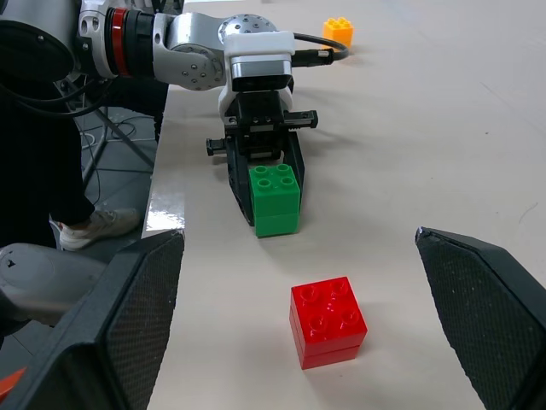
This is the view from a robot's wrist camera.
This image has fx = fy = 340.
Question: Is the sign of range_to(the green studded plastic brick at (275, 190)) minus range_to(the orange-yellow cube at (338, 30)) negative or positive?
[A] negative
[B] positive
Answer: [A]

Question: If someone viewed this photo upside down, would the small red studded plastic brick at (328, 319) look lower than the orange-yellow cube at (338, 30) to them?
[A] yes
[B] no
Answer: [B]

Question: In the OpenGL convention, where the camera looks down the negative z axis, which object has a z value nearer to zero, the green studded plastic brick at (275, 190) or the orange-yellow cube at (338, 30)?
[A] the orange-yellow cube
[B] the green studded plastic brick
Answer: [B]

